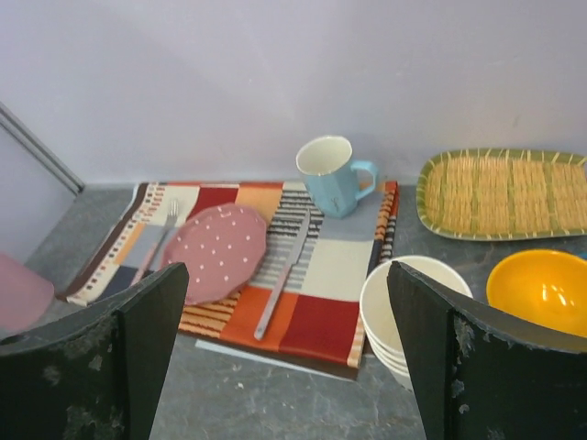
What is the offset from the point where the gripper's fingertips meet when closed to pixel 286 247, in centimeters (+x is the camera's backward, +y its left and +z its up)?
(-42.1, 0.6, -2.2)

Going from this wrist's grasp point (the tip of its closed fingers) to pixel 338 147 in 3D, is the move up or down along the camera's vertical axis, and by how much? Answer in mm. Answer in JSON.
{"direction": "up", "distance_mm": 129}

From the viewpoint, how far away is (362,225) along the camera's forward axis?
0.548 m

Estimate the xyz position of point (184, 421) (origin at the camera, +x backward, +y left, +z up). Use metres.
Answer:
(-0.446, 0.134, -0.251)

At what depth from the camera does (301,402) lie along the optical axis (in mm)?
418

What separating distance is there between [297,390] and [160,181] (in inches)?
21.50

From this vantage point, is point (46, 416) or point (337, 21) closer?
point (46, 416)

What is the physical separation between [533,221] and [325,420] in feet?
1.166

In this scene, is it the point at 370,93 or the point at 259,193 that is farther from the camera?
the point at 259,193

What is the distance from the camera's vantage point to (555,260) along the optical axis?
0.370 metres

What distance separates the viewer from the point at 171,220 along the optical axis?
2.310 feet

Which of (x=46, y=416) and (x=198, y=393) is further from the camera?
(x=198, y=393)

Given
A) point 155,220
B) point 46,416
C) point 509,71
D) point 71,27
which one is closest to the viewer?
point 46,416

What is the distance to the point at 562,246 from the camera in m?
0.441

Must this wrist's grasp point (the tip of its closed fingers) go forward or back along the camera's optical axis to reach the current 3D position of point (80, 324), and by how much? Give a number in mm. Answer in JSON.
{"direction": "back", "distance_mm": 64}

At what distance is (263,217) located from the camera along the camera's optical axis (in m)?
0.627

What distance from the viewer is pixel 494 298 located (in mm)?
367

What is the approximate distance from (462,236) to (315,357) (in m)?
0.240

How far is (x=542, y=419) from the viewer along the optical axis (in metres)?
0.062

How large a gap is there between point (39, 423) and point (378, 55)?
507 millimetres

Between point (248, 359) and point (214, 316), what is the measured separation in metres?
0.088

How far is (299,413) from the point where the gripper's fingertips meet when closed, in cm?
33.0

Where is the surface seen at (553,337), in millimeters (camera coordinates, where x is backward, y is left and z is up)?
(-73, -54, -24)

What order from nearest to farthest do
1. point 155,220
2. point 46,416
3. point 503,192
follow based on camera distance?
point 46,416, point 503,192, point 155,220

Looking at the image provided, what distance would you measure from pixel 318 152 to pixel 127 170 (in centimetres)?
51.7

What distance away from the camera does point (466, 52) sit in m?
0.439

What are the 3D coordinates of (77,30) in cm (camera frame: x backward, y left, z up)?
(-57.5, 34.7, 30.8)
